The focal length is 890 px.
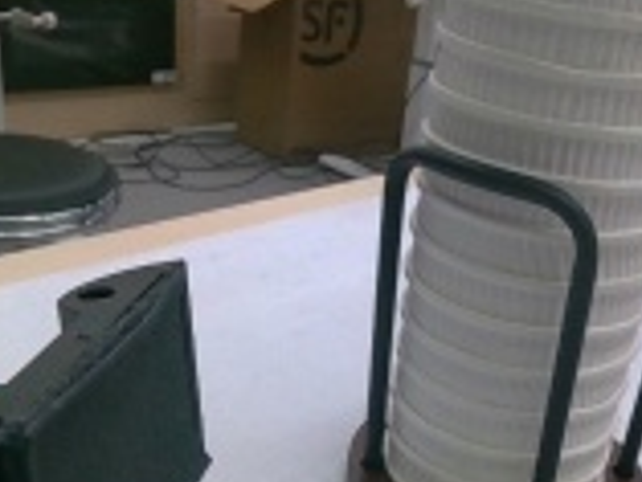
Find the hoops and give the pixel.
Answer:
[562, 353]

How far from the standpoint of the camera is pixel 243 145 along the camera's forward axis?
2941 millimetres

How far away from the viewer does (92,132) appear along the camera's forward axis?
2866 mm

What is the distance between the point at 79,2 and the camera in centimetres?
272.8

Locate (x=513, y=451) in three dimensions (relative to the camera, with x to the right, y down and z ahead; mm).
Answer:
(58, 63, 258)

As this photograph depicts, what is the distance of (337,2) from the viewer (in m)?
2.68

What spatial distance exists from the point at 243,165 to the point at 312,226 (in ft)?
7.33

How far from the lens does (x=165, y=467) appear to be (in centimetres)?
9.7

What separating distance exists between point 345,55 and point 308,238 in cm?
230.3

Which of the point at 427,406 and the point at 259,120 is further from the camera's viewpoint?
the point at 259,120

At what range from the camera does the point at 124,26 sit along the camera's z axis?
2838 millimetres

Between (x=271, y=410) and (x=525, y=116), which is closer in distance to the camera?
(x=525, y=116)

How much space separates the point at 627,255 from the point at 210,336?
0.21m

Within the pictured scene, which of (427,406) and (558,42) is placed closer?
(558,42)

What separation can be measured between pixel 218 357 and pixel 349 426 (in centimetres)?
7.3

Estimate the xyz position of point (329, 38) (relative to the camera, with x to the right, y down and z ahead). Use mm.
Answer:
(36, -599, 2717)

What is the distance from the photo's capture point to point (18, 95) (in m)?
2.70

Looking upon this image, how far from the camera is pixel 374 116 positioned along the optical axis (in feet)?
9.44
